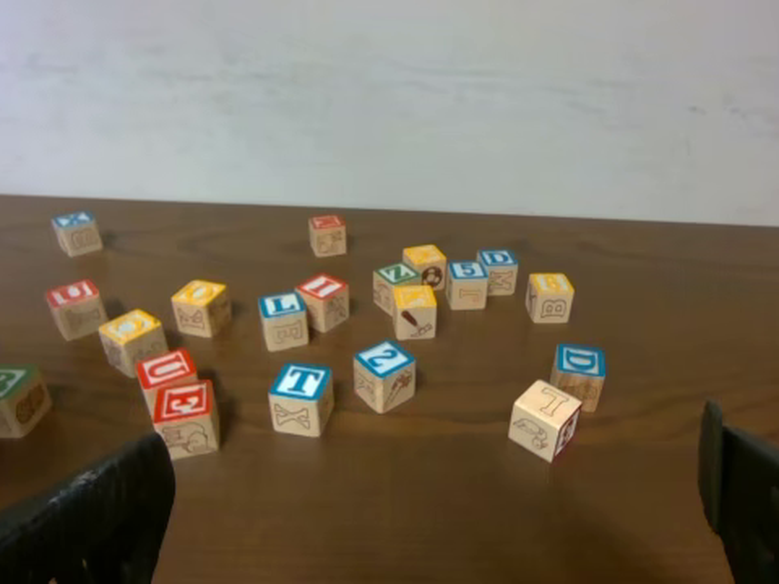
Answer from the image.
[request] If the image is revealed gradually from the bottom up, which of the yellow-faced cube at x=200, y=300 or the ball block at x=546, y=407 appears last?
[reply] the yellow-faced cube
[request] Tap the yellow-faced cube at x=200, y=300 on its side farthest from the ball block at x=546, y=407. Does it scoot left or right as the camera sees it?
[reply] right
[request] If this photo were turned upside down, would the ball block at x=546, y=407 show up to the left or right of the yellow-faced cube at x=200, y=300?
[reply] left
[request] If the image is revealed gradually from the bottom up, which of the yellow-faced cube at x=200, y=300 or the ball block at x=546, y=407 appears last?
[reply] the yellow-faced cube
